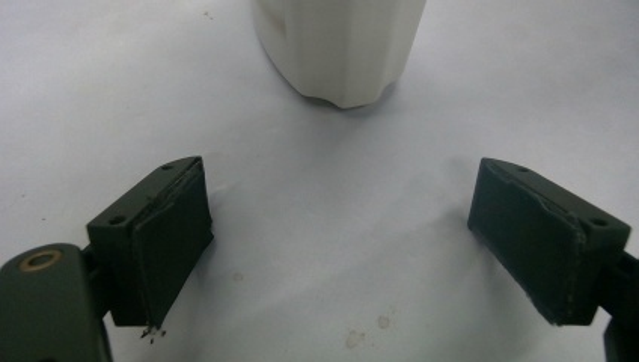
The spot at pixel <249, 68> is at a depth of 13.1 cm.
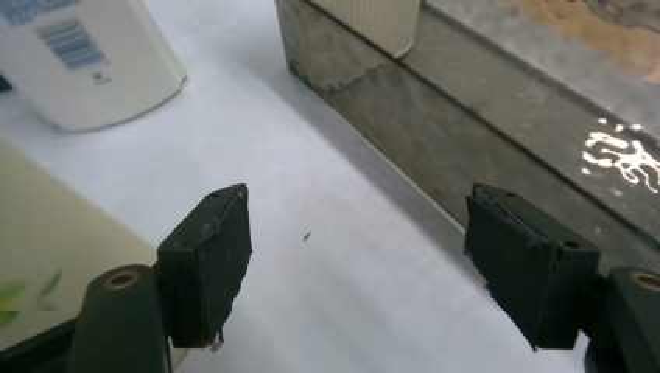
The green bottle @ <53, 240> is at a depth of 8.7 cm.
